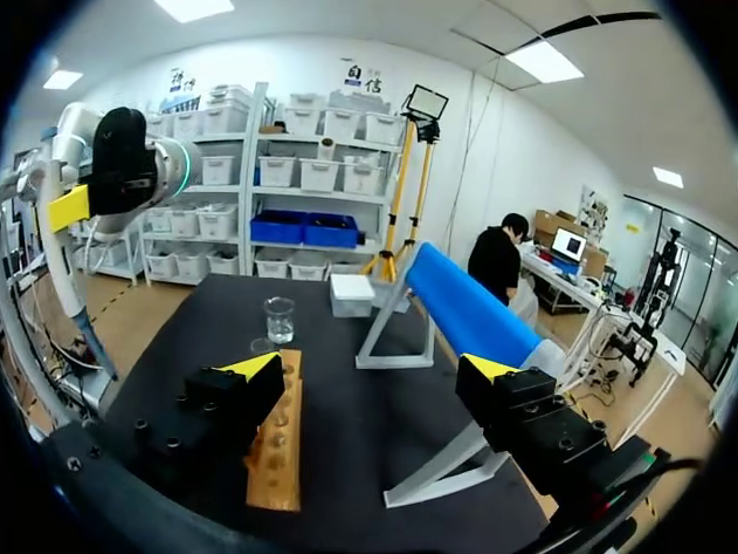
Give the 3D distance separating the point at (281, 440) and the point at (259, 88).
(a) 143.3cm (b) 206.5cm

b

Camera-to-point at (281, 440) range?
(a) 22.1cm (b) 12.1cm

a

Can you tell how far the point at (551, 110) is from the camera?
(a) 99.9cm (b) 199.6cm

b

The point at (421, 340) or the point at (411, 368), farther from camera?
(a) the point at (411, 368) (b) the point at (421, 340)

b

